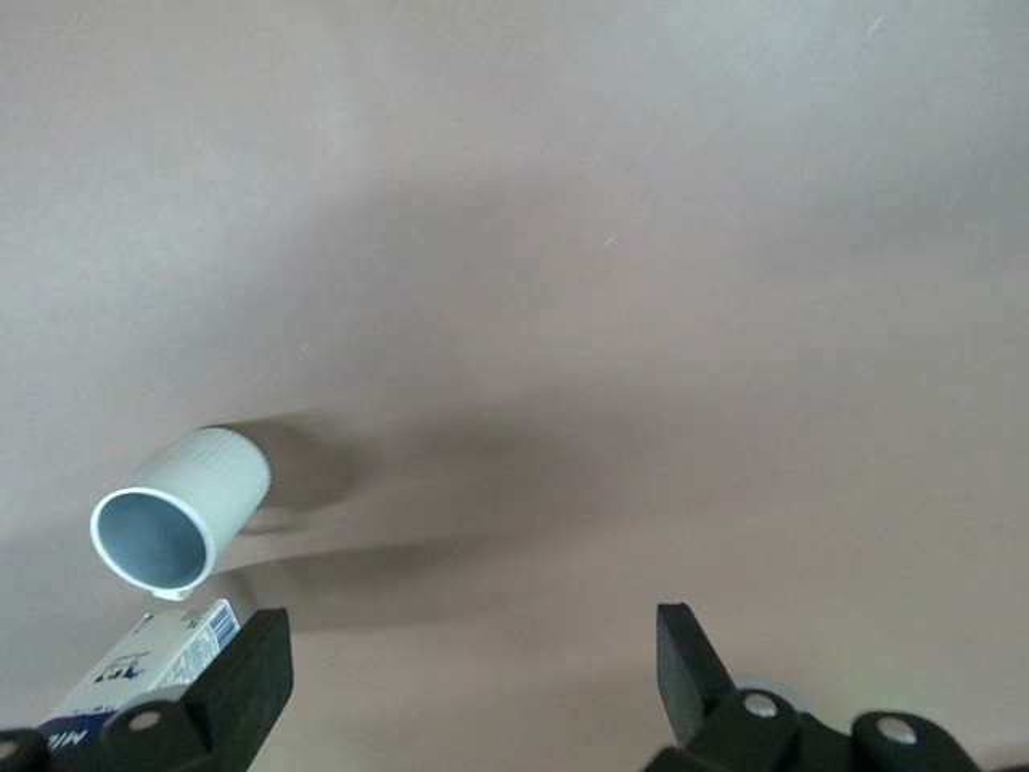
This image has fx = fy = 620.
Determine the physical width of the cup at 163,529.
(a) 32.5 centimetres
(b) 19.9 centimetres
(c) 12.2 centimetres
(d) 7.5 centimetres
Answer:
d
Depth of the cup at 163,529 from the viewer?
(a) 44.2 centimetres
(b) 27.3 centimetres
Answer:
a
